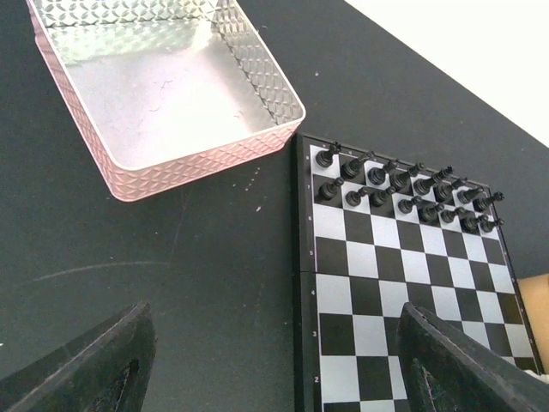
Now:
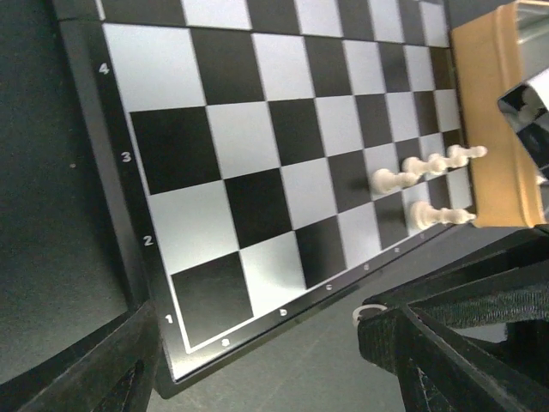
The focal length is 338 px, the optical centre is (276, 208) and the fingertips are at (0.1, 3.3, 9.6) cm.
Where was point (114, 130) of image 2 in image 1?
[312, 320]
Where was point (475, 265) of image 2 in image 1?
out of view
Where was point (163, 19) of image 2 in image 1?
[339, 272]
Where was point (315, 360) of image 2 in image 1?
out of view
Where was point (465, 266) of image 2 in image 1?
out of view
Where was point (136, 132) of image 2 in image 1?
[320, 323]
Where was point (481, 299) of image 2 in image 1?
out of view
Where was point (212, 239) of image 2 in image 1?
[346, 389]
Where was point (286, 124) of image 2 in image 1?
[392, 331]
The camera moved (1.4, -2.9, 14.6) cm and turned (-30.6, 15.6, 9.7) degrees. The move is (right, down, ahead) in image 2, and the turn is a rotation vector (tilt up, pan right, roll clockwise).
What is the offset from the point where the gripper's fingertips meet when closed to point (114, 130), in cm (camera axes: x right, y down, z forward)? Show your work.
Match in image 1: (312, 320)
Lens distortion: small
Without the rotation = (312, 320) rotated by (30.6, -15.6, -9.7) degrees = (220, 135)
Disparity in x = 220 - 114 = 106 px
Pixels from centre = 220 - 276 = -56 px
Depth = (focal length × move right - pixels from centre × move ahead) / disparity = (338 × 1.4 - (-56) × 14.6) / 106 = (473.2 - (-817.6)) / 106 = 1290.8 / 106 = 12.2 cm
Right of the camera = (x - centre x) × depth / focal length = (114 - 276) × 12.2 / 338 = -5.8 cm
Down from the camera = (y - centre y) × depth / focal length = (130 - 208) × 12.2 / 338 = -2.8 cm
Offset = (right, down, depth) - fingertips = (-5.8, -2.8, 12.2) - (0.1, 3.3, 9.6) = (-5.9, -6.1, 2.6) cm
Between the fingers? no
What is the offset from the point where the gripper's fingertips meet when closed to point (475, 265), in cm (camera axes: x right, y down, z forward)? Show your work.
Match in image 1: out of view, so can't triangulate
Depth by eye ≈ 13.2 cm
Right of the camera = (x - centre x) × depth / focal length = (475 - 276) × 13.2 / 338 = 7.8 cm
Down from the camera = (y - centre y) × depth / focal length = (265 - 208) × 13.2 / 338 = 2.2 cm
Offset = (right, down, depth) - fingertips = (7.8, 2.2, 13.2) - (0.1, 3.3, 9.6) = (7.7, -1.1, 3.6) cm
Between the fingers? no
